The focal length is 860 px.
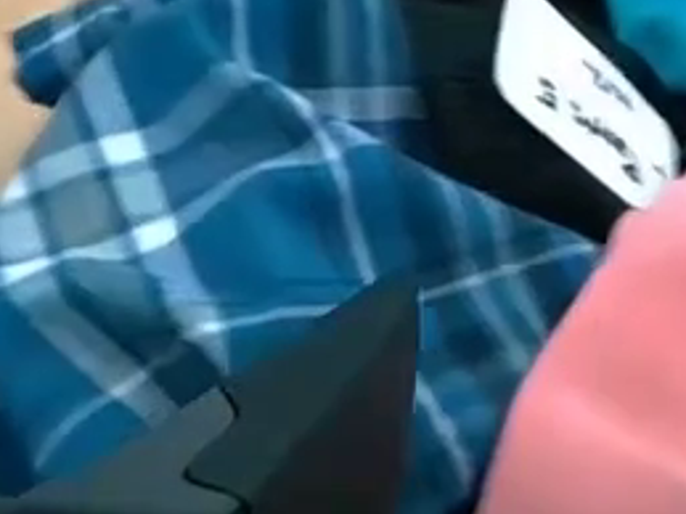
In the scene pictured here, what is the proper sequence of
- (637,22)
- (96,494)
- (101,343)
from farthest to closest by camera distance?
(637,22)
(101,343)
(96,494)

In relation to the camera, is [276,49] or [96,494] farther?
[276,49]

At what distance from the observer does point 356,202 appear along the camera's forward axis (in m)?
0.128

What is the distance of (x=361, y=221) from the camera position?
0.128 meters

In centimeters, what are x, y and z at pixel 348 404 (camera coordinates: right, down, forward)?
(0.1, 1.3, 8.0)

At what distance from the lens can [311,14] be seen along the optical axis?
0.148 metres

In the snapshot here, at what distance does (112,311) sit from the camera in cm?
11.9

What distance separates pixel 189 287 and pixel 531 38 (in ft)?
0.245

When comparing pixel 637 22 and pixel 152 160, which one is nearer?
pixel 152 160

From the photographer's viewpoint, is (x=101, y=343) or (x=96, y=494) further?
(x=101, y=343)

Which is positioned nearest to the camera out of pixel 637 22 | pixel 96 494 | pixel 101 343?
pixel 96 494

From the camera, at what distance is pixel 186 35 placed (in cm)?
14.5

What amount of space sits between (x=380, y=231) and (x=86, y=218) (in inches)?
1.66

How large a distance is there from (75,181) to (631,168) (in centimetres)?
9.3

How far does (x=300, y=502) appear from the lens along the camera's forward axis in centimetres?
6.8

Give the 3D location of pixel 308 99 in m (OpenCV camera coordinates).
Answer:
(-0.005, -0.027, 0.146)

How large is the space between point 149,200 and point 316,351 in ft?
0.172

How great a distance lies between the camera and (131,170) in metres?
0.136

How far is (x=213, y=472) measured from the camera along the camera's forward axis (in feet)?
0.216

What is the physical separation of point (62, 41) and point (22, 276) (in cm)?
6.9

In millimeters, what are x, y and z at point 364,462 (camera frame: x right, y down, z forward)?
(2, 20, 85)

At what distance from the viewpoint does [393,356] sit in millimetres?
94
